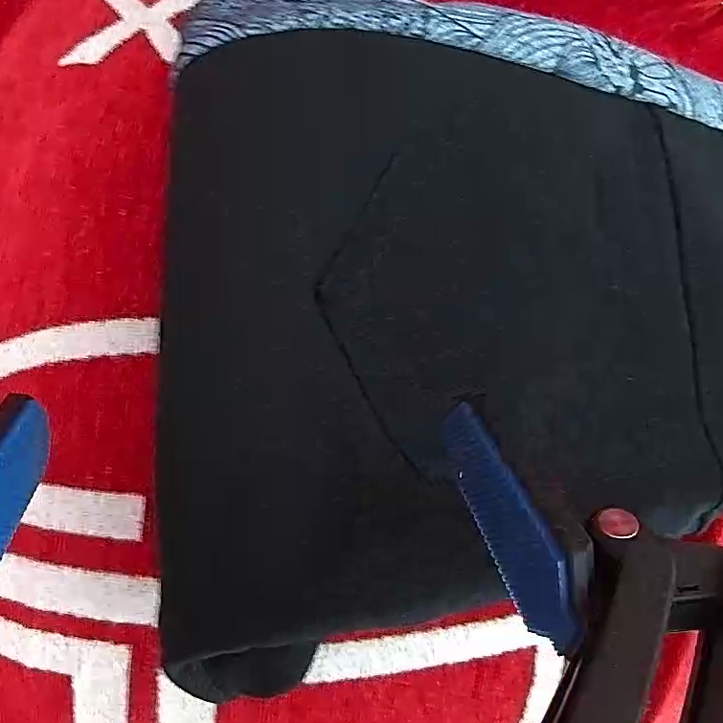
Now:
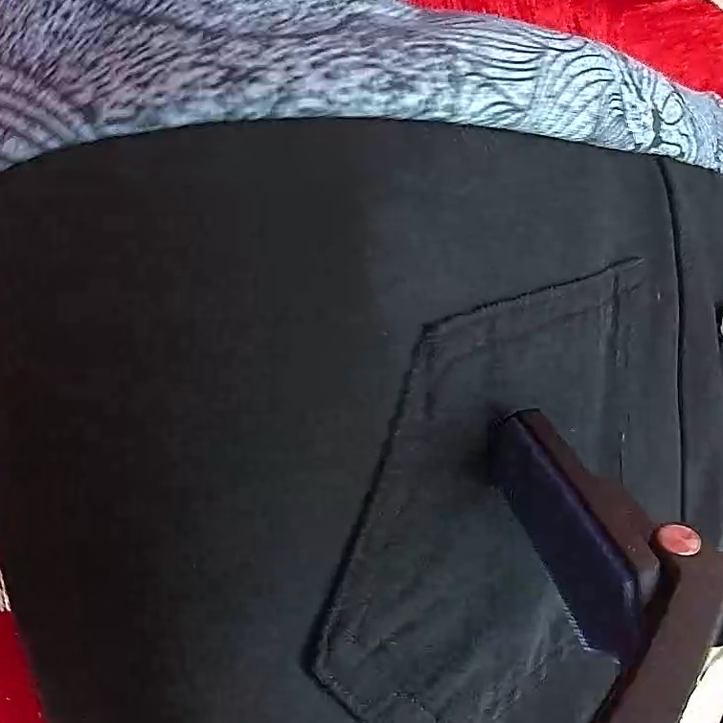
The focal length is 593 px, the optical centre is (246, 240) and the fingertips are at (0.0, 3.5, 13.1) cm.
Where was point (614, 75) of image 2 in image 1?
[584, 37]
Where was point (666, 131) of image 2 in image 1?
[648, 82]
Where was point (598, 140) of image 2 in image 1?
[568, 74]
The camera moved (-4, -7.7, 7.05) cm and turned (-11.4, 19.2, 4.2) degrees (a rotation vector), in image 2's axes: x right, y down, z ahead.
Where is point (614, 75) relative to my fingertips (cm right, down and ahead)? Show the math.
In image 1: (584, 37)
Lens distortion: large, but it has little effect on this depth
Without the rotation = (584, 37) rotated by (11.4, -19.2, -4.2) degrees = (355, -89)
Disparity in x = 355 − 614 = -259 px
Pixels from centre = 355 − 246 = 109 px
Depth = (focal length × move right − pixels from centre × move ahead) / disparity = (593 × (-4) − 109 × 7.05) / (-259) = (-2372 − 768.45) / (-259) = -3140.45 / (-259) = 12.1 cm
Right of the camera ≈ 9.0 cm
Down from the camera ≈ -4.1 cm
Offset = (right, down, depth) − fingertips = (9.0, -4.1, 12.1) − (0.0, 3.5, 13.1) = (9.0, -7.6, -1.0) cm
Is that point where the fingertips would close? no
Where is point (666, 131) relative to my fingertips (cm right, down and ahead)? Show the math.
In image 1: (648, 82)
Lens distortion: large, but it has little effect on this depth
Without the rotation = (648, 82) rotated by (11.4, -19.2, -4.2) degrees = (407, -40)
Disparity in x = 407 − 666 = -259 px
Pixels from centre = 407 − 246 = 161 px
Depth = (focal length × move right − pixels from centre × move ahead) / disparity = (593 × (-4) − 161 × 7.05) / (-259) = (-2372 − 1135.05) / (-259) = -3507.05 / (-259) = 13.5 cm
Right of the camera ≈ 11.9 cm
Down from the camera ≈ -3.1 cm
Offset = (right, down, depth) − fingertips = (11.9, -3.1, 13.5) − (0.0, 3.5, 13.1) = (11.9, -6.6, 0.4) cm
Is that point where the fingertips would close? no
